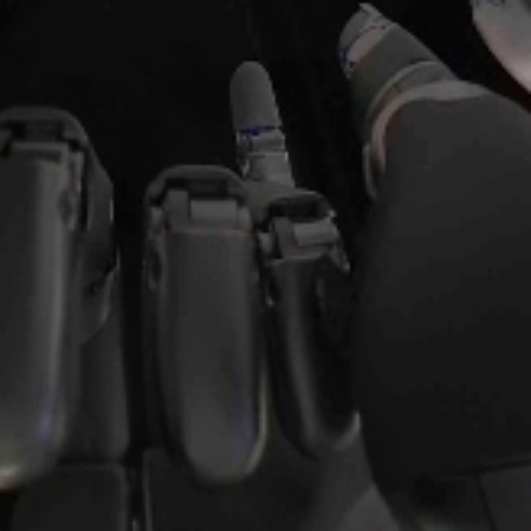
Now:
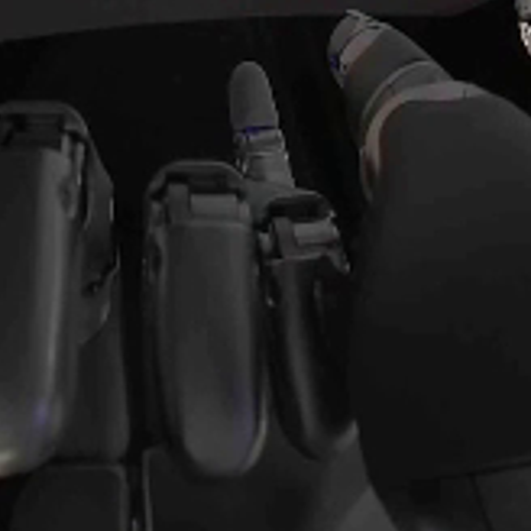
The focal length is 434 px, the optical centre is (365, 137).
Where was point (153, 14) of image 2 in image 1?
out of view
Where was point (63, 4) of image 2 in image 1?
out of view
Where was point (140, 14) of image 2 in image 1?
out of view
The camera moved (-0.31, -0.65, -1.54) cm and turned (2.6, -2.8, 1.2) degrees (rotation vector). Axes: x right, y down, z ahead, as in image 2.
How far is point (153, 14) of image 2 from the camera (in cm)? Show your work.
Match in image 1: out of view, so can't triangulate
Depth by eye ≈ 32.2 cm
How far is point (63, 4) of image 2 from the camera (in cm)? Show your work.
Match in image 1: out of view, so can't triangulate
Depth by eye ≈ 24.2 cm
